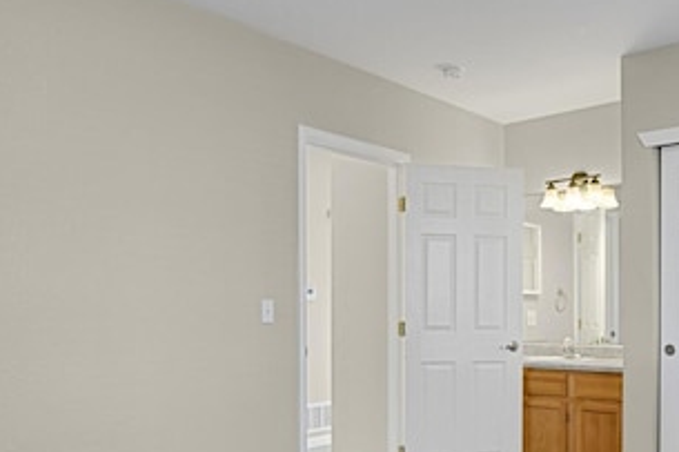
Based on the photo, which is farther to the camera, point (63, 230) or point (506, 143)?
point (506, 143)

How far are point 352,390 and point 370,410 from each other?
0.20 meters

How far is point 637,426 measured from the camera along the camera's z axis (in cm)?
377

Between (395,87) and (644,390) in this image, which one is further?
(395,87)

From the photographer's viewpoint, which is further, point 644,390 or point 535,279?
point 535,279

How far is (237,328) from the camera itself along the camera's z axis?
3.67 m

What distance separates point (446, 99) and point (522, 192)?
2.74 ft

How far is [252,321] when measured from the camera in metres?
3.73

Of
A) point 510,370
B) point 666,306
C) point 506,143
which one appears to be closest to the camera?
point 666,306

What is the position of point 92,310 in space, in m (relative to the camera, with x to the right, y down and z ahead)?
(-1.01, 0.37, 3.17)

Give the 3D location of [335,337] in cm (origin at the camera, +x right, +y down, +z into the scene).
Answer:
(-2, 78, 501)

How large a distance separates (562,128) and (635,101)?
48.2 inches

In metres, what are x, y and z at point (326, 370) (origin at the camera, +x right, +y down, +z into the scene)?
(-0.11, 1.33, 6.59)

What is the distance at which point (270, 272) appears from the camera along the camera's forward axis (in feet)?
12.6

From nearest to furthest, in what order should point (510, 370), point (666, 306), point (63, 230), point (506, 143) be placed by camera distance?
point (63, 230)
point (666, 306)
point (510, 370)
point (506, 143)

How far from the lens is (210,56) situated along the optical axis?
373 centimetres

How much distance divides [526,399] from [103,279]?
2679 mm

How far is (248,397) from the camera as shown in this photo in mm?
3672

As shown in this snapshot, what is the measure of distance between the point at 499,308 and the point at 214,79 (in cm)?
218

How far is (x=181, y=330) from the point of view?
3.46 metres

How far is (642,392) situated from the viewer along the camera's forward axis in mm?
3776

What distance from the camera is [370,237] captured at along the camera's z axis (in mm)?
4826

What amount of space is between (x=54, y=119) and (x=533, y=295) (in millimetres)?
3262
